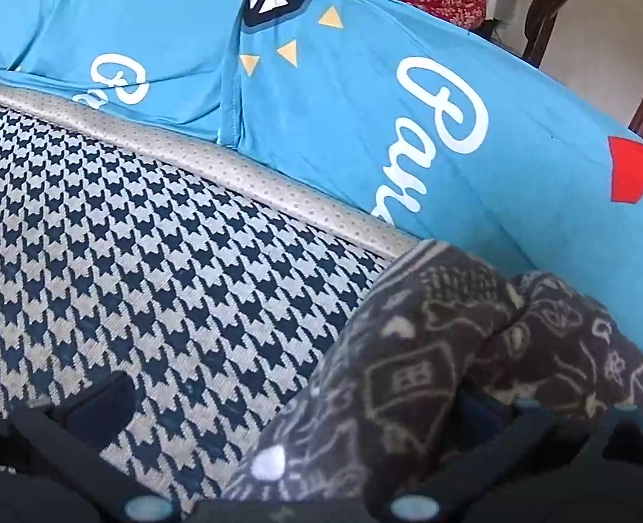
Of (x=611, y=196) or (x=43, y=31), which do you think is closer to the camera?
(x=611, y=196)

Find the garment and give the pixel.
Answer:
(440, 367)

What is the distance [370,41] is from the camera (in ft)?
1.058

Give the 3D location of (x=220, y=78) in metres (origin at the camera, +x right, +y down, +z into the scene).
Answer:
(-0.083, -0.155, 0.351)

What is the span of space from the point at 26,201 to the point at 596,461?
36.3cm

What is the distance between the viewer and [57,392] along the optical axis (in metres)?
0.202

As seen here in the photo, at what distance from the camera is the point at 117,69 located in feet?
1.227

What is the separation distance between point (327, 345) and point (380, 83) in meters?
0.202

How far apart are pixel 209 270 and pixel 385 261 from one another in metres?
0.135

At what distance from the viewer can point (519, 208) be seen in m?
0.337

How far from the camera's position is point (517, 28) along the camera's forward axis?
172.7 cm

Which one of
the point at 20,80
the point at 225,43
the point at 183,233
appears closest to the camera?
the point at 183,233

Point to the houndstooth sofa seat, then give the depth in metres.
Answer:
(30, 246), 0.260 metres

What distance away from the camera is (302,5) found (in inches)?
12.79

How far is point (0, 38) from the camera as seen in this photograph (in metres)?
0.386

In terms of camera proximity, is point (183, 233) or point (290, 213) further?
point (290, 213)

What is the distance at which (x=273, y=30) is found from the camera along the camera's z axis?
0.331m

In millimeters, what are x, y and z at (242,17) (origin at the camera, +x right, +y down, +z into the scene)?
(-61, -201, 328)

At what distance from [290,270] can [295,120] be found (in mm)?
128
